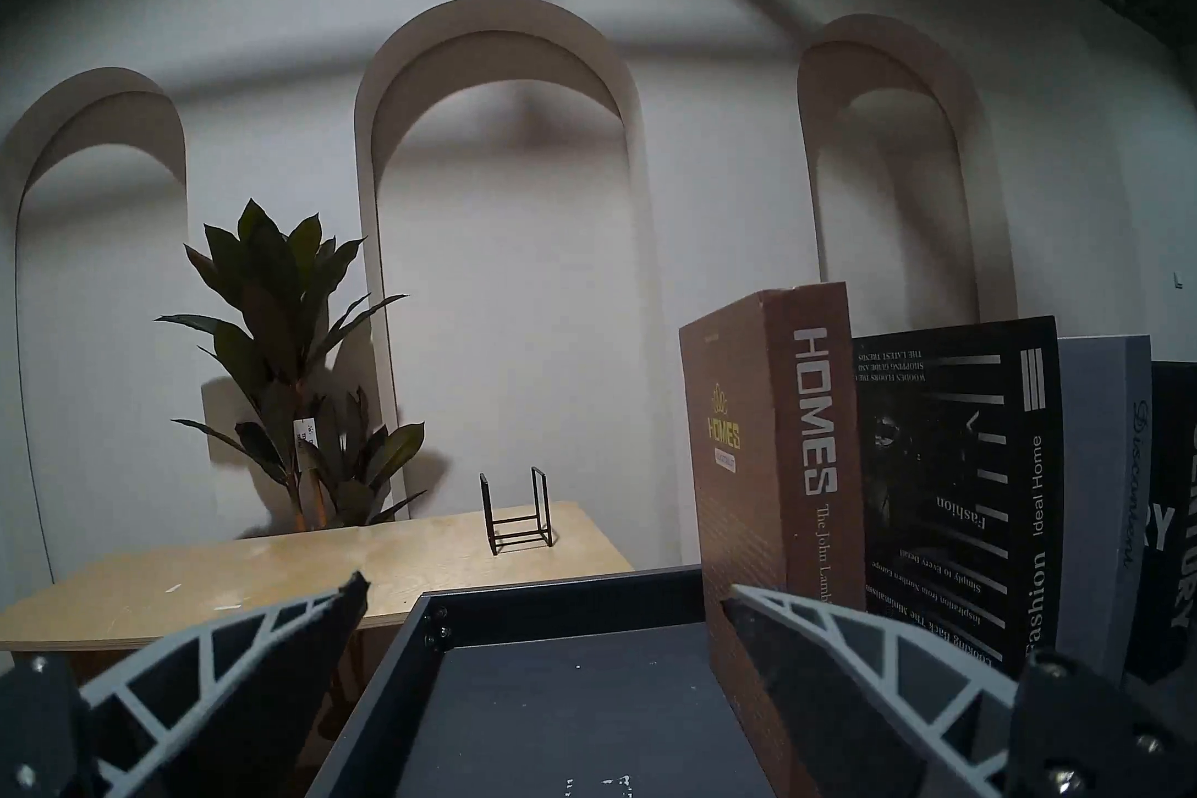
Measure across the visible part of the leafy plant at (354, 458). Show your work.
Actual size ≈ 27.8 cm
Edge pixels: (310, 467), (421, 445)
Apparent size = √((421 − 310)² + (467 − 445)²) = 113 px
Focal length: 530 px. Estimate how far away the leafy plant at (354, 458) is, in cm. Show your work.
Depth = focal length × actual size ÷ apparent size = 530 × 27.8 ÷ 113 = 130.4 cm
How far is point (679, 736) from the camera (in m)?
0.340
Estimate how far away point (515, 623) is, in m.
0.488
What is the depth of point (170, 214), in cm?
148.3
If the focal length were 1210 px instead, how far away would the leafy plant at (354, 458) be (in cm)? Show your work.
Depth = focal length × actual size ÷ apparent size = 1210 × 27.8 ÷ 113 = 297.7 cm
